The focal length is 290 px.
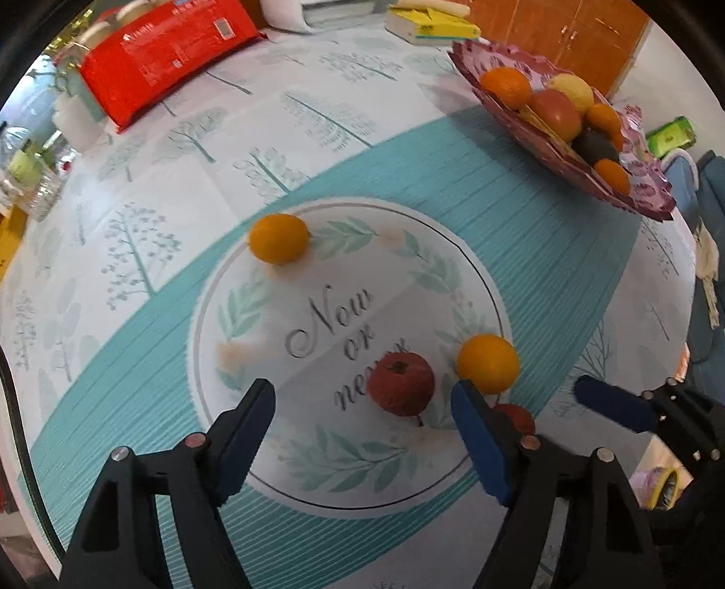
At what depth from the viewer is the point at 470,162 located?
216 mm

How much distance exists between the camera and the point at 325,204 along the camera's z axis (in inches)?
7.64

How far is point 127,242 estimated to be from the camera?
0.185 meters

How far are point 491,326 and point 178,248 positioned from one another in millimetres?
227

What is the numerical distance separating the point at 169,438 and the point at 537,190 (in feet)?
1.128

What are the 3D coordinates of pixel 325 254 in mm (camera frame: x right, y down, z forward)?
(-24, -26, 180)

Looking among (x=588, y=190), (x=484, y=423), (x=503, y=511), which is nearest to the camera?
(x=484, y=423)

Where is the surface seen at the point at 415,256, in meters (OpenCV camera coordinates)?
(0.034, -0.025, 0.181)

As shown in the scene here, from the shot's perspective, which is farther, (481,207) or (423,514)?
(481,207)

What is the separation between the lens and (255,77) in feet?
0.903

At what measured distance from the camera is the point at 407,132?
22.7 centimetres

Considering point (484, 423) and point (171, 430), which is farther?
point (171, 430)

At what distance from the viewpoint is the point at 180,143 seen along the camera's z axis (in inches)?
9.00

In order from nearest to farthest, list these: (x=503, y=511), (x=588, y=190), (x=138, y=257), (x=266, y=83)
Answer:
(x=503, y=511)
(x=588, y=190)
(x=138, y=257)
(x=266, y=83)

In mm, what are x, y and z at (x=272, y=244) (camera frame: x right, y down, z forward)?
(-51, -29, 157)

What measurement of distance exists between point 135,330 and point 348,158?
0.689ft

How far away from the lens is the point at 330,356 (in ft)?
0.518

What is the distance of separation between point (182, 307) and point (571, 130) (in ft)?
1.186

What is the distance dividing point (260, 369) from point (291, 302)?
44 mm

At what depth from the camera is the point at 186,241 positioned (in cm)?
18.4

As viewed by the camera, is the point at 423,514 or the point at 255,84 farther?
the point at 255,84

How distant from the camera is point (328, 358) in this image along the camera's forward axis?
0.516 feet

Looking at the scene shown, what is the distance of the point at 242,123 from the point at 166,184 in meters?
0.097
